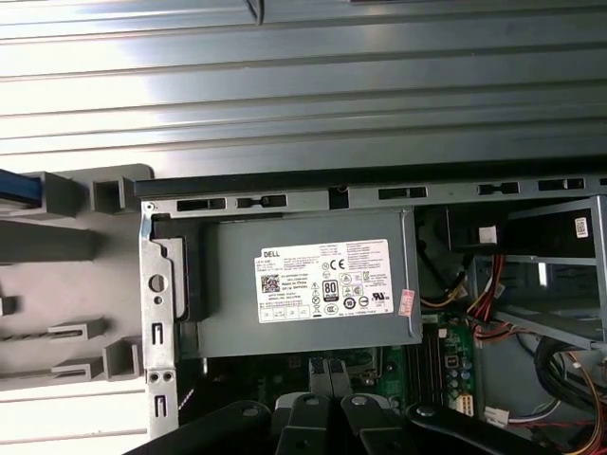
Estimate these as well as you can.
depth at the spot at 322,409 ... 10.4 cm
the disk at 17,186 depth from viewpoint ... 30.4 cm
distance camera to the grey slotted fixture at 85,237 ... 35.4 cm
sensor-to-spot at 52,61 distance ... 37.8 cm
3D distance between the grey slotted fixture at 85,237 and the disk at 17,186 ... 7.1 cm
estimated depth of the spot at 277,109 ... 38.0 cm
